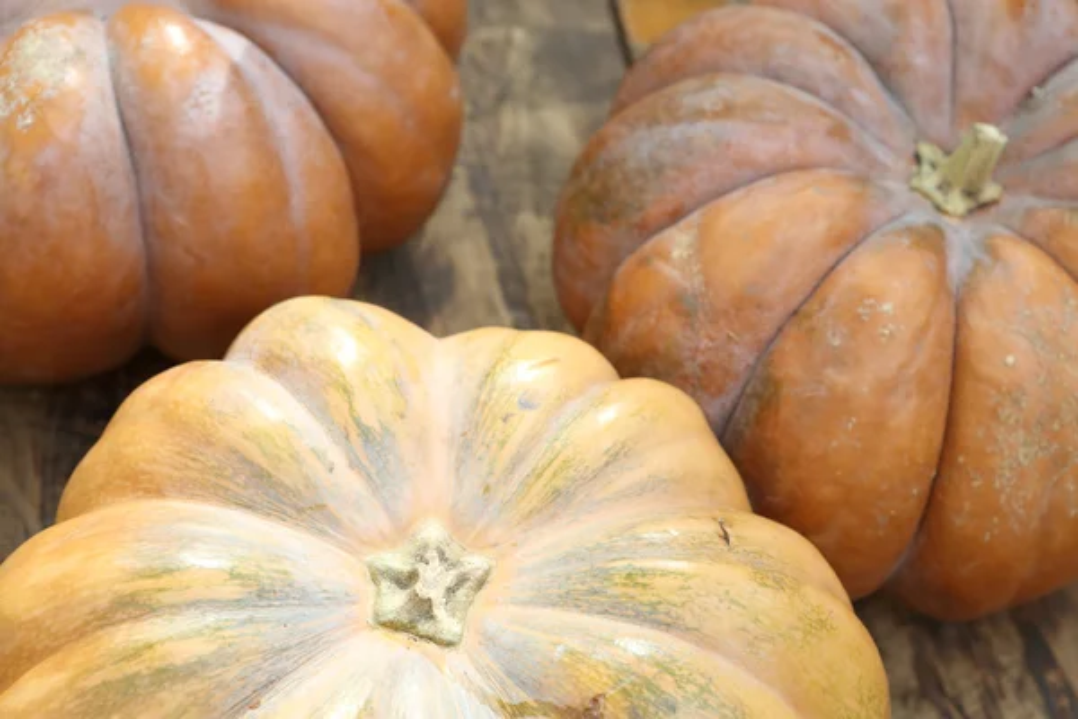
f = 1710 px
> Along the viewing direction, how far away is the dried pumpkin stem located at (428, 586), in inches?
about 19.3 in
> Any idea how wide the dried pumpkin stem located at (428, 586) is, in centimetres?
about 3.5 cm
